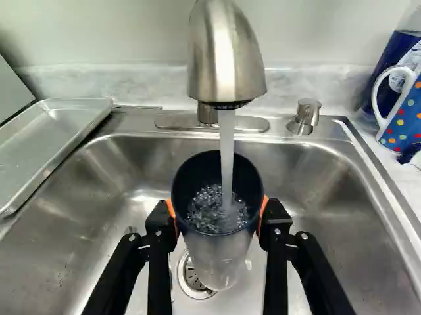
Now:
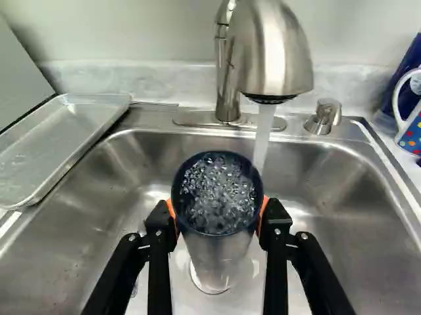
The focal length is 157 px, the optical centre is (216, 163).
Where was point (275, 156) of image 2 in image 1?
[260, 157]
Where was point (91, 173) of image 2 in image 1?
[70, 181]
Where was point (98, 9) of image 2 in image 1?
[75, 13]
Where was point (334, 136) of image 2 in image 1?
[315, 135]
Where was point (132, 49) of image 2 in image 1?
[112, 52]
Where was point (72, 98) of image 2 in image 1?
[52, 104]
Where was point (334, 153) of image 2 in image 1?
[315, 152]
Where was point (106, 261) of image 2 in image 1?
[91, 269]
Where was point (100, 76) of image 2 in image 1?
[80, 80]
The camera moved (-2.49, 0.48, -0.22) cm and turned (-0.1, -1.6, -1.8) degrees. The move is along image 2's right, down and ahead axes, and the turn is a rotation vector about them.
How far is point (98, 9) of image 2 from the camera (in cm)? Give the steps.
Same point in image 1: (75, 13)
Lens distortion: too large to triangulate
Estimated depth ≈ 31.8 cm
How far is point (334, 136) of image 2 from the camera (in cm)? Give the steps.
Same point in image 1: (315, 135)
Lens distortion: small
Corrected for the turn = (315, 135) rotated by (0.1, 1.6, 1.8) degrees = (322, 137)
Parallax in x = 322 - 334 = -12 px
Pixels from centre = 322 - 216 = 106 px
Depth = (focal length × move right - pixels from centre × move ahead) / parallax = (157 × (-2.49) - 106 × (-0.22)) / (-12) = (-390.93 - (-23.32)) / (-12) = -367.61 / (-12) = 30.6 cm
